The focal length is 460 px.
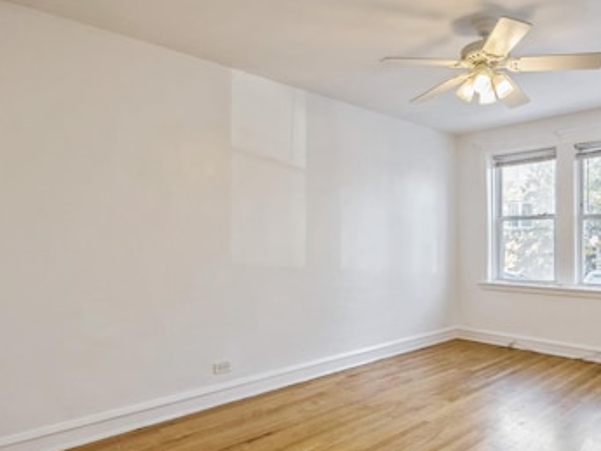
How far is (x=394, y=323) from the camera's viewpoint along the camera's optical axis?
4.76 metres

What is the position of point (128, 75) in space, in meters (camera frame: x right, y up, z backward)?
(-1.06, 0.96, -3.29)

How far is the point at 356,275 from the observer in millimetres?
4456

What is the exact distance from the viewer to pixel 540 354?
4442 mm

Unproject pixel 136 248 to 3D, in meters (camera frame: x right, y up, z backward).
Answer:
(-1.03, -0.16, -3.28)

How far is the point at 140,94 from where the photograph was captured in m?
3.33

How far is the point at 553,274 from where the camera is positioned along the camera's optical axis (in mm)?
4580

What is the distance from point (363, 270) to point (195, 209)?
1770mm

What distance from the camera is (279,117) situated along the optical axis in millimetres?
3982

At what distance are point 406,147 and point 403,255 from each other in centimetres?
119

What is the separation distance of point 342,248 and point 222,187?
1.31 m

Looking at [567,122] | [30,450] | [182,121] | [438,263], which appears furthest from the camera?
[438,263]

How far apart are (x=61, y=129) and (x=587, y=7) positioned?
3.11m

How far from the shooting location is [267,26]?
2.98 meters

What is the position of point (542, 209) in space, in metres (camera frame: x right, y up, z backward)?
(2.71, 0.18, -4.73)

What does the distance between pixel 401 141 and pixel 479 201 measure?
4.16 ft

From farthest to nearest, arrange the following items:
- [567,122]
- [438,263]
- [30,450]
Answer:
[438,263], [567,122], [30,450]

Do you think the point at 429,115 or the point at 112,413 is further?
the point at 429,115

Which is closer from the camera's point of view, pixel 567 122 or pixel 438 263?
pixel 567 122

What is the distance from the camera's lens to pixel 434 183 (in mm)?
5250

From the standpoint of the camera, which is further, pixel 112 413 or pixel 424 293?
pixel 424 293

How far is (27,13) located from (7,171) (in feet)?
2.95

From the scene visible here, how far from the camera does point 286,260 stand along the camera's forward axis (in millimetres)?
3989
